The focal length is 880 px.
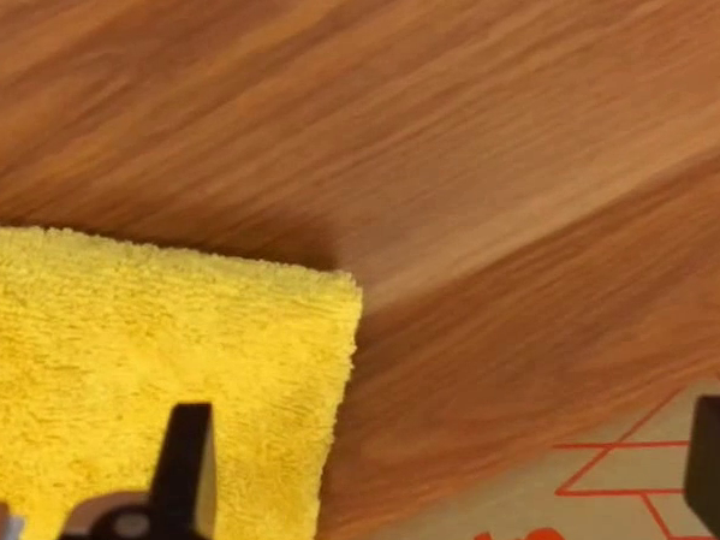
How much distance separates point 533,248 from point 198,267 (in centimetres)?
11.4

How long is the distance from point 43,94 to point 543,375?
199mm

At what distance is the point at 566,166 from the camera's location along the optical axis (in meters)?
0.292

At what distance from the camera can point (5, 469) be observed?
0.940 ft

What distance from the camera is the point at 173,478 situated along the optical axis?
0.410 feet

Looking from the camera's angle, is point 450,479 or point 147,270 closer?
point 147,270

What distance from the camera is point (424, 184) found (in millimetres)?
286

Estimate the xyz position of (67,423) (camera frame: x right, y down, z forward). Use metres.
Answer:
(-0.096, 0.051, 0.282)

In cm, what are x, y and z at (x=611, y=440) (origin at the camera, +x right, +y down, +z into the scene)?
(9.8, 6.7, 34.6)

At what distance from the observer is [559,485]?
13.44 inches

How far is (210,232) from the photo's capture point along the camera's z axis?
0.917 ft

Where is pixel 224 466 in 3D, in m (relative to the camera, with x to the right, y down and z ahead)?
(-0.047, 0.068, 0.299)

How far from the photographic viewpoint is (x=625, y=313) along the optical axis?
32.5 centimetres

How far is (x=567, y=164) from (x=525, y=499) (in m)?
0.133

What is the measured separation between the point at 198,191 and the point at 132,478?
0.103 meters

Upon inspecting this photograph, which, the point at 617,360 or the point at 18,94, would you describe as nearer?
the point at 18,94

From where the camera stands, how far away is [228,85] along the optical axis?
0.260 metres

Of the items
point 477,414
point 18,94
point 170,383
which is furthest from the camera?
point 477,414

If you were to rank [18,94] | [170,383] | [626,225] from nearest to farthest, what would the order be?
[18,94]
[170,383]
[626,225]

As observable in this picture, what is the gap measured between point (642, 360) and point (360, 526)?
12.7cm

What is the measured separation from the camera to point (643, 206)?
1.002 ft

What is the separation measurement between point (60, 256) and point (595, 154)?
0.562 ft
